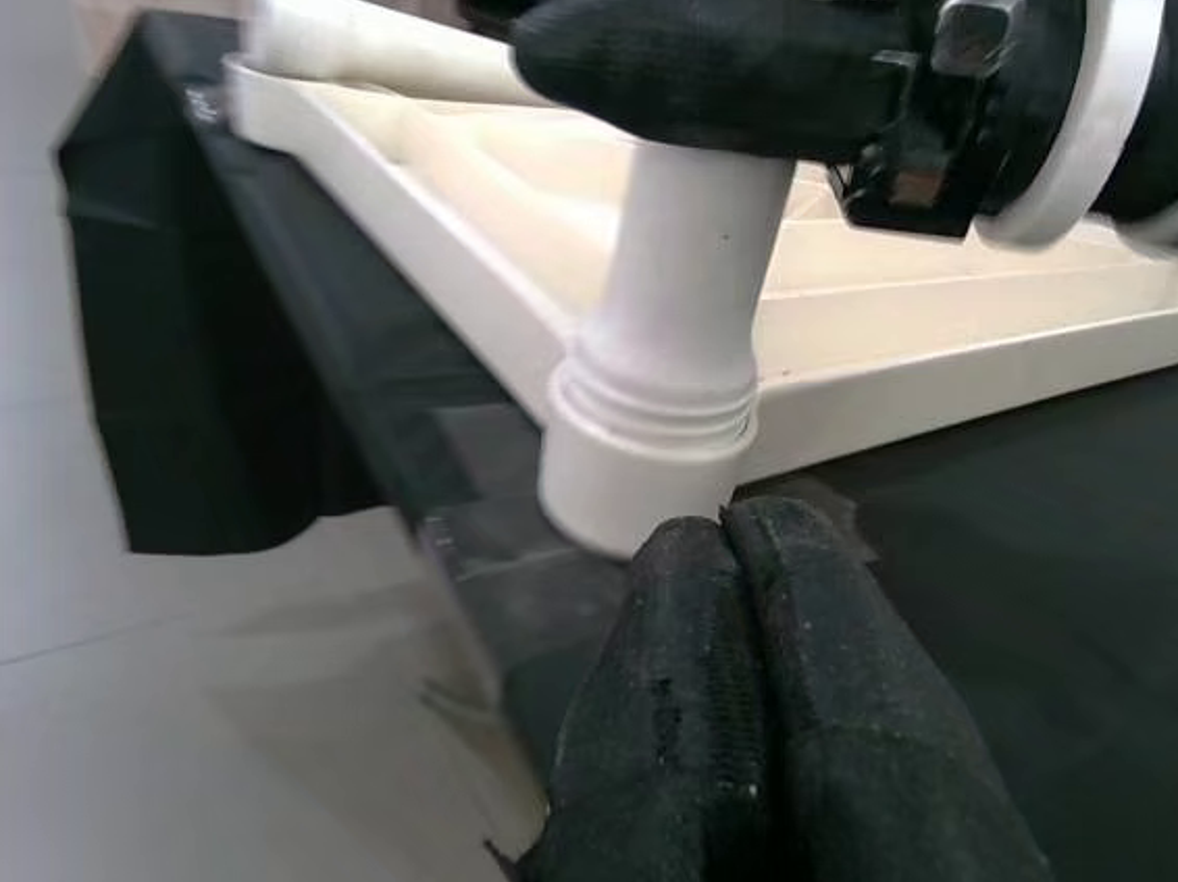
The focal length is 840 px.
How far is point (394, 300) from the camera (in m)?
0.303
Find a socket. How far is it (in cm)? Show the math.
Position in the image: (646, 427)
Endpoints: (569, 339), (756, 367)
Apparent size = √((756 - 569)² + (367 - 339)²) = 189 px
True size ≈ 4.5 cm
Depth = focal length · true size / apparent size = 840 · 4.5 / 189 = 20.0 cm
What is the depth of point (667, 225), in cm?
16.2
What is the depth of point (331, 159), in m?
0.362
